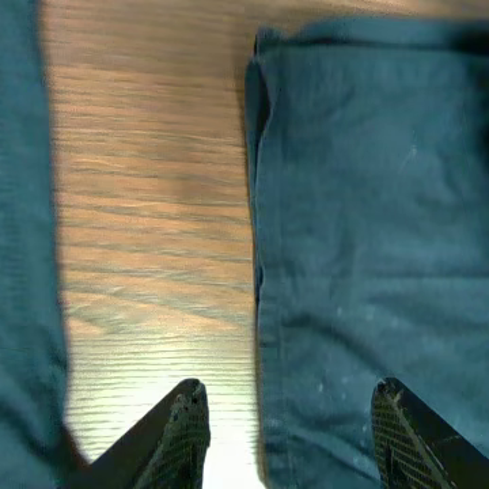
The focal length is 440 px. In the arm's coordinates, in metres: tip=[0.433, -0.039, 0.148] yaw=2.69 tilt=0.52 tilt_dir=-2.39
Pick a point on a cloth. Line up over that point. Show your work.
Cloth: at (485, 162)
Spot straight below the gripper: (235, 312)
Gap right in the image ≈ 0.155 m
Gap up in the image ≈ 0.092 m
Image right, in the arm's axes = (cos(yaw), sin(yaw)) = (cos(2.69), sin(2.69)) = (-0.900, 0.436)
Image up, in the arm's axes = (-sin(yaw), cos(yaw)) = (-0.436, -0.900)
Move = gap right × image right + gap up × image up = 0.155 × (-0.900, 0.436) + 0.092 × (-0.436, -0.900) = (-0.180, -0.015) m
New position = tip + move = (0.433, -0.039) + (-0.180, -0.015) = (0.253, -0.054) m
Distance to move = √((-0.180)² + (-0.015)²) = 0.181 m
Lined up already (within 0.02 m)? 0.181 ≥ 0.02, so no
